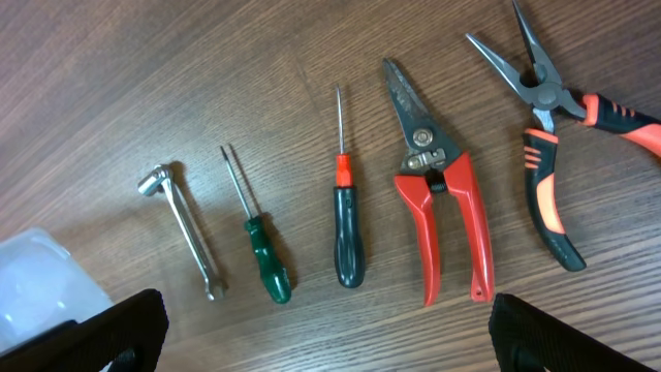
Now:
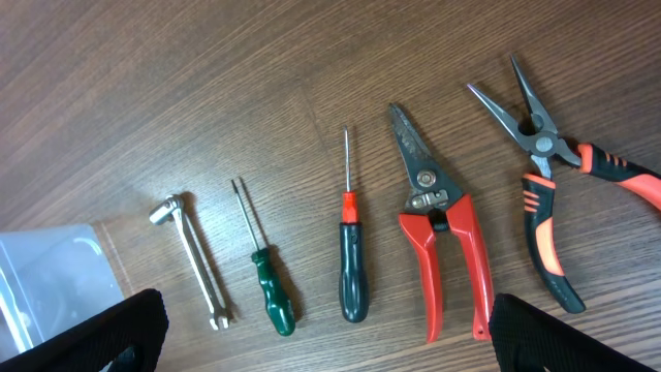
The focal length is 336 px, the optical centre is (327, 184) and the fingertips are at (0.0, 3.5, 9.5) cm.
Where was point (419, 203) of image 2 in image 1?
[416, 163]
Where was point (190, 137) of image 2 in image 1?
[176, 104]
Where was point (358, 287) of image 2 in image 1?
[354, 253]
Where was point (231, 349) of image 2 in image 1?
[229, 319]
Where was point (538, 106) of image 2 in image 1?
[542, 56]
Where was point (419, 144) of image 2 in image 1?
[415, 101]
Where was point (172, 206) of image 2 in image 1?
[161, 176]
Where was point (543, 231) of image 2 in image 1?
[545, 188]
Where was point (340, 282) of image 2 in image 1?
[335, 249]
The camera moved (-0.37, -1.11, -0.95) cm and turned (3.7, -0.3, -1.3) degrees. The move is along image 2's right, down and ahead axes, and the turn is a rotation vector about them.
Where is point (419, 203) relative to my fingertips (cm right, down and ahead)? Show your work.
Same point in image 1: (416, 163)
Lens distortion: small
With the camera's turn undone = (416, 163) rotated by (-3.7, 0.3, 1.3) degrees = (418, 187)
Parallax in y = 187 - 203 = -16 px
Pixels from centre = 187 - 184 = 3 px
Depth = (focal length · move down - pixels from centre · move ahead) / parallax = (336 · (-1.11) - 3 · (-0.95)) / (-16) = (-372.96 - (-2.85)) / (-16) = -370.11 / (-16) = 23.1 cm
Right of the camera = (x - centre x) · depth / focal length = (419 - 327) · 23.1 / 336 = 6.3 cm
Down from the camera = (y - centre y) · depth / focal length = (203 - 184) · 23.1 / 336 = 1.3 cm
From the fingertips = (right, down, depth) - fingertips = (6.3, 1.3, 23.1) - (0.0, 3.5, 9.5) = (6.3, -2.2, 13.6) cm
Between the fingers? no
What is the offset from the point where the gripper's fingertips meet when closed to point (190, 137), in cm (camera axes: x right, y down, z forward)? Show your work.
Same point in image 1: (176, 104)
Lens distortion: small
With the camera's turn undone = (176, 104) rotated by (-3.7, 0.3, 1.3) degrees = (182, 123)
Parallax in y = 123 - 137 = -14 px
Pixels from centre = 123 - 184 = -61 px
Depth = (focal length · move down - pixels from centre · move ahead) / parallax = (336 · (-1.11) - (-61) · (-0.95)) / (-14) = (-372.96 - 57.95) / (-14) = -430.91 / (-14) = 30.8 cm
Right of the camera = (x - centre x) · depth / focal length = (190 - 327) · 30.8 / 336 = -12.6 cm
Down from the camera = (y - centre y) · depth / focal length = (137 - 184) · 30.8 / 336 = -4.3 cm
From the fingertips = (right, down, depth) - fingertips = (-12.6, -4.3, 30.8) - (0.0, 3.5, 9.5) = (-12.6, -7.8, 21.3) cm
Between the fingers? no
